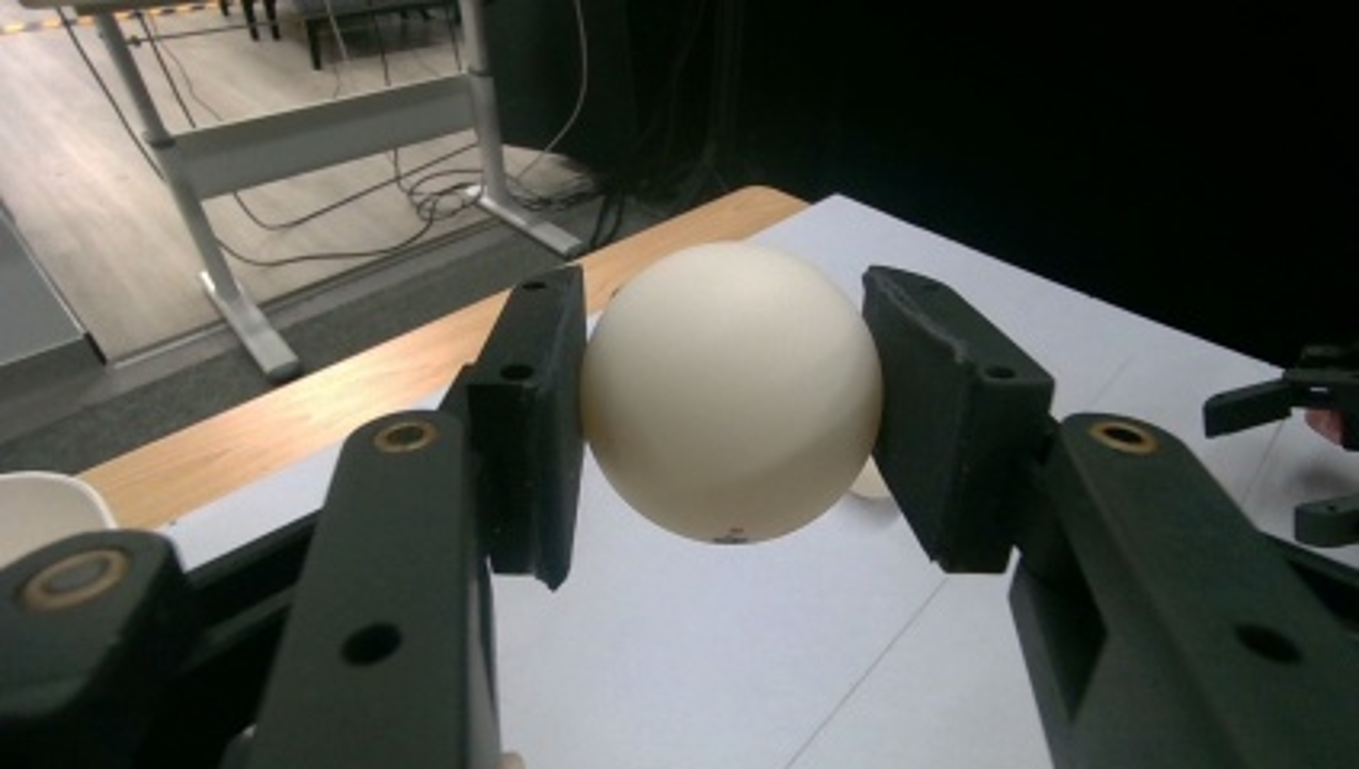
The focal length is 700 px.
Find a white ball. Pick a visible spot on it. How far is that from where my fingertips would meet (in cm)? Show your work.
Where the fingertips would meet: pixel (709, 354), depth ≈ 10.8 cm
White ball: pixel (732, 376), depth ≈ 9.7 cm
Forward = object depth - fingertip depth = 9.7 - 10.8 = -1.1 cm
Right of the fingertips ≈ 0.3 cm
Down from the fingertips ≈ 0.3 cm
Total distance = √(forward² + right² + down²) = √((-1.1)² + 0.3² + 0.3²) = 1.2 cm
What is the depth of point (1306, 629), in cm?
5.4
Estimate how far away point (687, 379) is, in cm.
9.7
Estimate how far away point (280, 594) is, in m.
0.073
